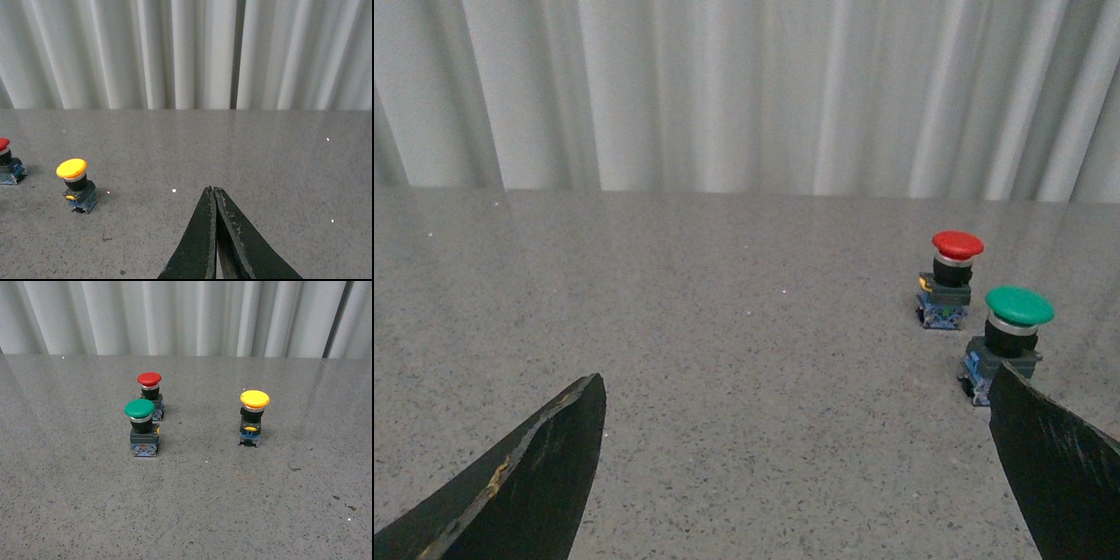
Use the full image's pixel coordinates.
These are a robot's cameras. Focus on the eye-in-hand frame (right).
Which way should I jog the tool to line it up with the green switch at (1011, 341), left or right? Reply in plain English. Pretty sure it's right.
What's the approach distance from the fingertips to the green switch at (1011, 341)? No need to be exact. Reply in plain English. Estimated 152 millimeters.
